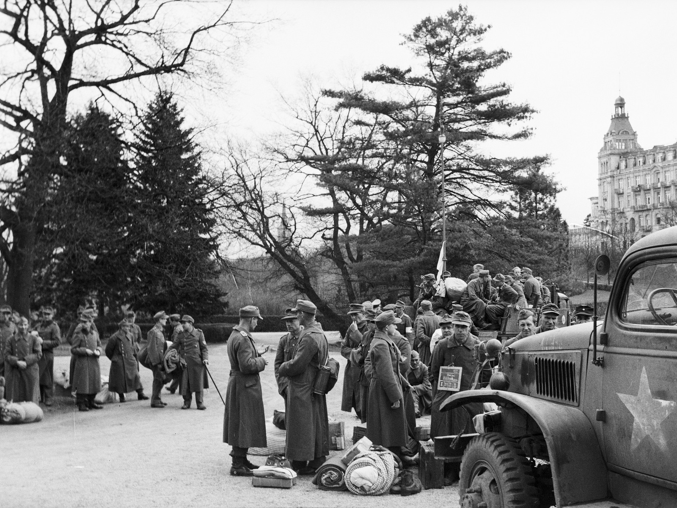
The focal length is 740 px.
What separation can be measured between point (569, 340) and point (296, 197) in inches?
1240

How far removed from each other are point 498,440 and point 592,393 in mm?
826

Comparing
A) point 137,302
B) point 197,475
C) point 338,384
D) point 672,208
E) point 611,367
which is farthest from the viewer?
point 672,208

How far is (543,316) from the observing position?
11550 millimetres

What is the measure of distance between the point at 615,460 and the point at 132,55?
67.6ft

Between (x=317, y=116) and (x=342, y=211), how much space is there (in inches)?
261

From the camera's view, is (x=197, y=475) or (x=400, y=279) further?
(x=400, y=279)

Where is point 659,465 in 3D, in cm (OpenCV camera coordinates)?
(177, 117, 410)

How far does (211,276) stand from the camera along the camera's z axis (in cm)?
2874

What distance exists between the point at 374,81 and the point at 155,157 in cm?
1478

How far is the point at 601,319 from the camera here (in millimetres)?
5424

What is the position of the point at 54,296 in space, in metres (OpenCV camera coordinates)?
(-9.56, 1.43, 24.99)

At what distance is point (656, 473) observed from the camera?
4127 mm

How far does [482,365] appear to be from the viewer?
7.78 m

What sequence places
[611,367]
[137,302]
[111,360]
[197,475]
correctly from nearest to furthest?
[611,367] < [197,475] < [111,360] < [137,302]

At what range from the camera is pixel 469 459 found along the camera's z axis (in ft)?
17.9

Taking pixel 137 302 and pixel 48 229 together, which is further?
pixel 137 302

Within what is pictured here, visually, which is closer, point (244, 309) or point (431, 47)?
point (244, 309)

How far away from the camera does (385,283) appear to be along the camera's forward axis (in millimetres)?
32034

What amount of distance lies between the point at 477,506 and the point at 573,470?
91 cm

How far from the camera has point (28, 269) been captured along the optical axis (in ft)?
57.4

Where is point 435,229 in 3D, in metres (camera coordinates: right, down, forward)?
(4.10, -1.05, 31.33)

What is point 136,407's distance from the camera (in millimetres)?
15175
